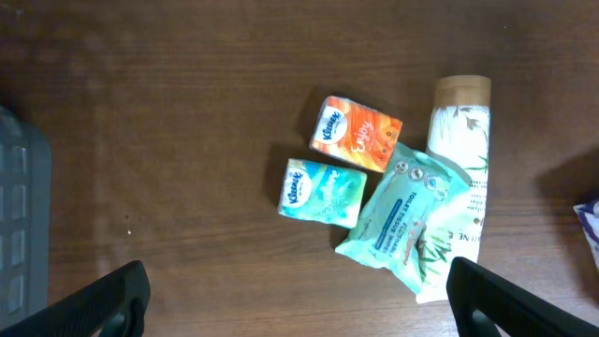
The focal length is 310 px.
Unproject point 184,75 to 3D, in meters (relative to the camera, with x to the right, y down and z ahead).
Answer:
(-0.116, -0.094, 0.303)

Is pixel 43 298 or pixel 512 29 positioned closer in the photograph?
pixel 43 298

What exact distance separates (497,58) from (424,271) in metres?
0.238

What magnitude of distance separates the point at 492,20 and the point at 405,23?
9.7 cm

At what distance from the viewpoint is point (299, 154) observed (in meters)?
0.307

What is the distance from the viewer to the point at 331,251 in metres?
0.304

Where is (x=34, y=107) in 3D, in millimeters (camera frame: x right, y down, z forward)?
(-260, -61, 293)

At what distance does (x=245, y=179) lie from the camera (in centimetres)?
30.3

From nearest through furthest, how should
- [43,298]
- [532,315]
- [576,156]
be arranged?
[532,315] → [43,298] → [576,156]

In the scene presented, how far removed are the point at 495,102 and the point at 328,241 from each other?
0.231m

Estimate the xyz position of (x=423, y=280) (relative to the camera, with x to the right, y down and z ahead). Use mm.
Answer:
(110, 100, 272)

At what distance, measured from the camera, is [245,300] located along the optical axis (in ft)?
0.976

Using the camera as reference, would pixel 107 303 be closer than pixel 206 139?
Yes

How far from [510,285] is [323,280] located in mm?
242

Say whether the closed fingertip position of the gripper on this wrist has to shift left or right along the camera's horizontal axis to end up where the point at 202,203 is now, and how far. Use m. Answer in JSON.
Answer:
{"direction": "left", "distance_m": 0.096}

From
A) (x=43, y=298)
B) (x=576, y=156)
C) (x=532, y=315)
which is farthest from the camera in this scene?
(x=576, y=156)

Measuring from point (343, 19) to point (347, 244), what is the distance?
0.751 ft

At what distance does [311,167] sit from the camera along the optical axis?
27.6 cm

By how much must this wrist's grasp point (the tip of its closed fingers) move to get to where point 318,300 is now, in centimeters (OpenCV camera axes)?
(1.9, 9.7, 20.6)

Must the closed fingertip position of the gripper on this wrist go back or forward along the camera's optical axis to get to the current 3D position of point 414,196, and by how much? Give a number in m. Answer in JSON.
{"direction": "forward", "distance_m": 0.176}

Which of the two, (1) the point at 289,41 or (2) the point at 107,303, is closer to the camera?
(2) the point at 107,303

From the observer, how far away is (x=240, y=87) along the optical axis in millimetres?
306

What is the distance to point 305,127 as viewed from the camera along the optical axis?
12.13 inches

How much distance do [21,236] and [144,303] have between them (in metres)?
0.231

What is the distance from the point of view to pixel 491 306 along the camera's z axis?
7.2cm

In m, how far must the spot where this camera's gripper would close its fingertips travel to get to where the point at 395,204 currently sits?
0.198

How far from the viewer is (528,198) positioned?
31.8 centimetres
